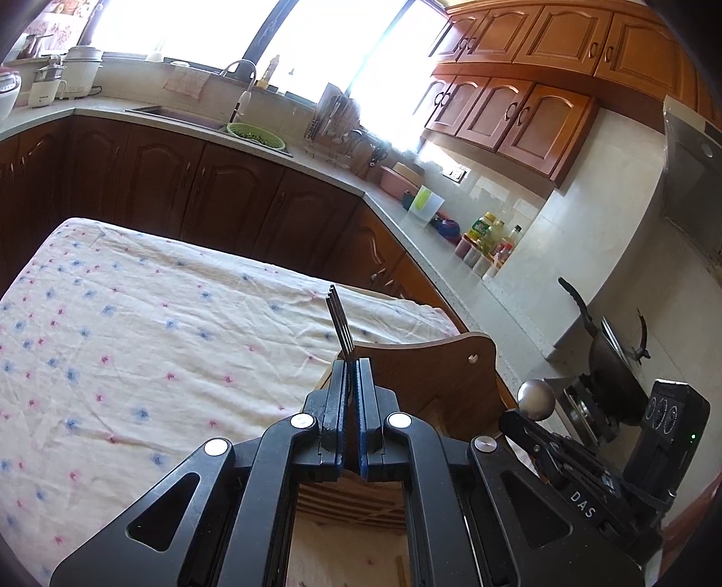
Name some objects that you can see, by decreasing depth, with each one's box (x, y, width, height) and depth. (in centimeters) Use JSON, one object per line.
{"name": "green basin", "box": [227, 122, 59, 28], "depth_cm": 103.9}
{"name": "seasoning jar", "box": [454, 233, 19, 26], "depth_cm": 102.6}
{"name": "seasoning jar", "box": [463, 243, 19, 25], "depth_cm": 99.7}
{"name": "seasoning jar", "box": [472, 255, 20, 21], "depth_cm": 95.4}
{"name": "metal sink", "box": [126, 106, 167, 52], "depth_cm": 89.5}

